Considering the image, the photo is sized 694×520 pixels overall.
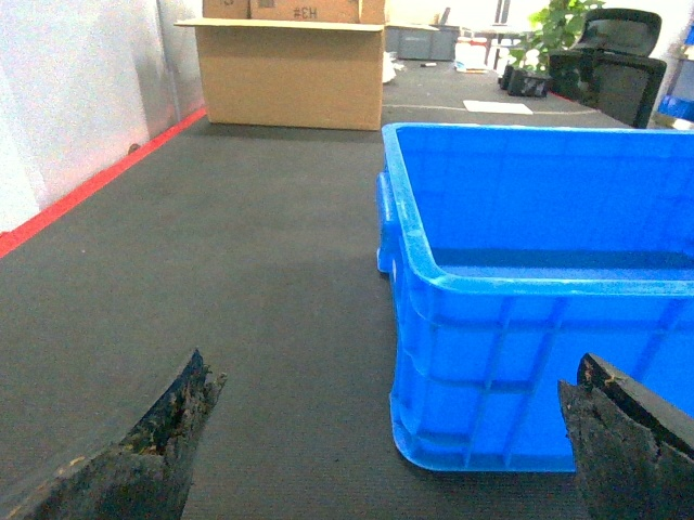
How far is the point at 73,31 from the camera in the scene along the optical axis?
2.440ft

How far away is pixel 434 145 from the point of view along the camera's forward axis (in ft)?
1.619

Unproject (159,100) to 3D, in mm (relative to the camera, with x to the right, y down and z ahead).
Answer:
(-470, -409, 1043)

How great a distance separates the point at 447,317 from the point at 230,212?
52.7 centimetres

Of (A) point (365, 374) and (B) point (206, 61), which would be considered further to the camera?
(B) point (206, 61)

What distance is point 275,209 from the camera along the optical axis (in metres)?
0.702

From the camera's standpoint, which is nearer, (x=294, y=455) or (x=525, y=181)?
(x=294, y=455)

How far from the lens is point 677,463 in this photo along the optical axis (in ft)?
0.239

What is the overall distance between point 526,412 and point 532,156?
331mm

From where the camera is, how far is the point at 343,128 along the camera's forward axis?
1.110 m

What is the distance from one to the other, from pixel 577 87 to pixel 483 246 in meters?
1.502

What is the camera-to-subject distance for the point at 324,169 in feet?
2.851

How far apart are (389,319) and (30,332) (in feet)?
1.174

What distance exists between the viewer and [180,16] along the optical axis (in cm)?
112.0

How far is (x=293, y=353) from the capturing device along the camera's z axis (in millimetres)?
415

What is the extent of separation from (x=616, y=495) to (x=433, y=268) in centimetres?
15.9

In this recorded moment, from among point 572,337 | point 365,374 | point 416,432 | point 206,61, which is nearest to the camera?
point 572,337

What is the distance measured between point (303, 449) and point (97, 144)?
764 mm

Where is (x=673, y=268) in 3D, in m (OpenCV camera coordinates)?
(0.400, -0.003, 0.549)

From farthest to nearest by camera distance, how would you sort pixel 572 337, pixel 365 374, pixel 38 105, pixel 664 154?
pixel 38 105, pixel 664 154, pixel 365 374, pixel 572 337

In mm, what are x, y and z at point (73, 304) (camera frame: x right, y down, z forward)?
(-306, 37, 471)

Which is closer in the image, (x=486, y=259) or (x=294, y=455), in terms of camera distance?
(x=294, y=455)

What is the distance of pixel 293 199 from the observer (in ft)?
2.424
